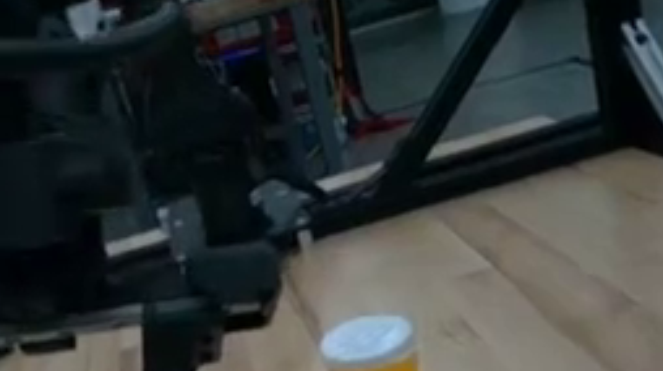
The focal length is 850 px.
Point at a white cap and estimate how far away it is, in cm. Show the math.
Position in the image: (369, 340)
Opposite edges: (322, 343), (413, 343)
Size in pixels = 413 - 322 = 91 px
Actual size ≈ 4.5 cm
Distance from the camera = focal length × actual size / size in pixels = 850 × 4.5 / 91 = 42.0 cm
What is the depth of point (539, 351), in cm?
48.8
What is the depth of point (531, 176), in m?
0.784
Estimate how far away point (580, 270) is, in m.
0.574
